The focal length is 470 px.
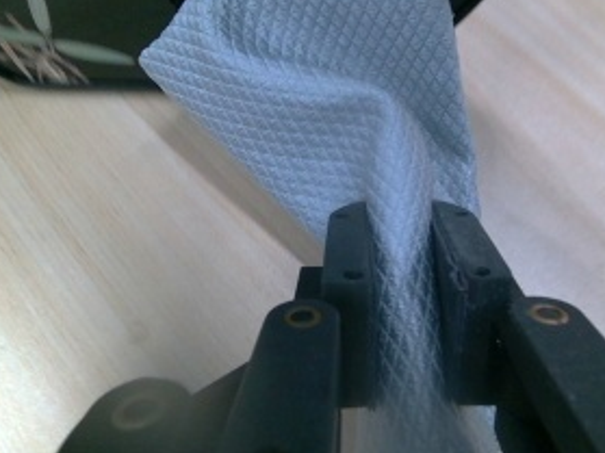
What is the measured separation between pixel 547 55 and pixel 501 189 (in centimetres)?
5.0

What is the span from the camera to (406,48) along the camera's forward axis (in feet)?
0.317

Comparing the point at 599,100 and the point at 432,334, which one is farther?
the point at 599,100

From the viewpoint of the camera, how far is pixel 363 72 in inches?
4.16

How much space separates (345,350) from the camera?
7.6 centimetres

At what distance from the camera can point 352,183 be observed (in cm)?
10.5

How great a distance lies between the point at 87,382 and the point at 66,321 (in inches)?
0.71

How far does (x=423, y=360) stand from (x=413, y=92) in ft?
0.195

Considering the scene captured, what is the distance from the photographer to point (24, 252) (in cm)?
14.5

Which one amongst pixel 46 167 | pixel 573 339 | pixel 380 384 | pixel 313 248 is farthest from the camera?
pixel 46 167

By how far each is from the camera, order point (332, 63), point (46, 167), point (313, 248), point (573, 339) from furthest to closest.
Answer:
1. point (46, 167)
2. point (313, 248)
3. point (332, 63)
4. point (573, 339)

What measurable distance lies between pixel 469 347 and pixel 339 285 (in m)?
0.024

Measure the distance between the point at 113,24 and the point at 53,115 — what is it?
45 millimetres

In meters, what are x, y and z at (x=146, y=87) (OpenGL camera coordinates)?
(-0.047, 0.043, -0.150)

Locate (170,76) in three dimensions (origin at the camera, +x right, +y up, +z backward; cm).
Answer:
(-2.8, 3.3, -10.6)

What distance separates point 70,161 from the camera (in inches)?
5.93

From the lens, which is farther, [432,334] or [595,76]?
[595,76]

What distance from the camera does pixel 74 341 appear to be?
13.6cm

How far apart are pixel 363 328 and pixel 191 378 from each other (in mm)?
71

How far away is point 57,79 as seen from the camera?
0.148 metres

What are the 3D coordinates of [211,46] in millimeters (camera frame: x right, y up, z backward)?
(-18, 37, -99)

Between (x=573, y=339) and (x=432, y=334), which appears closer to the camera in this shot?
(x=573, y=339)

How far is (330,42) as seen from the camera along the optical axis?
0.101m
